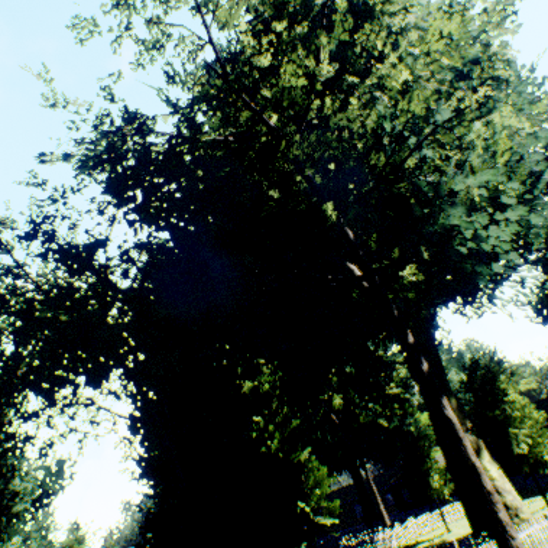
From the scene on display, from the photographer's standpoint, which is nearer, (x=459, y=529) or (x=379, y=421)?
(x=459, y=529)

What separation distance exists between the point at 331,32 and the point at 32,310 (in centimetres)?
1768

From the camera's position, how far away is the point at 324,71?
13.4 meters

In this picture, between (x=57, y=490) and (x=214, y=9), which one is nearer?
(x=214, y=9)

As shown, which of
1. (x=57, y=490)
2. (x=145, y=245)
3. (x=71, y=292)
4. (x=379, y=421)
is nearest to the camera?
(x=145, y=245)

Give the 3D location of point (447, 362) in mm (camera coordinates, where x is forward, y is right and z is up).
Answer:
(73563, 27047, -13060)

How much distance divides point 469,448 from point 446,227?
28.8 ft

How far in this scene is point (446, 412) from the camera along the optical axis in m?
12.9

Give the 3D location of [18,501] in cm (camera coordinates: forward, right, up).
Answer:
(4390, -2276, -1974)

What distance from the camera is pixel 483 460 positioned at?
85.1ft

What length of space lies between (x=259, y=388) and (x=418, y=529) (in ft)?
70.2

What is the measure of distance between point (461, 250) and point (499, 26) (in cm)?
923

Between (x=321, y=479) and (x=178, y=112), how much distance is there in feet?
157

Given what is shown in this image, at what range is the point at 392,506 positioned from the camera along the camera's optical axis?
241 feet

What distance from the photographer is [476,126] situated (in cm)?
2116

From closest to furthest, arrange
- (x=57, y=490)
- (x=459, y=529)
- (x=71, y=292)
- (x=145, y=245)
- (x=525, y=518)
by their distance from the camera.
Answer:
(x=145, y=245)
(x=71, y=292)
(x=525, y=518)
(x=459, y=529)
(x=57, y=490)

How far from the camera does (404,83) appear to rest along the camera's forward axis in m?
13.7

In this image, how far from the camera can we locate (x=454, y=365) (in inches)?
2895

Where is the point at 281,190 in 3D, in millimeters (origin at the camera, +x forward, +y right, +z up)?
(15686, 256, 3001)

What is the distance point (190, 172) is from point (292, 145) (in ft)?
13.8

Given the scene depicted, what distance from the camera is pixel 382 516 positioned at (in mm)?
52463

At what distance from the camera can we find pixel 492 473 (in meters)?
25.5
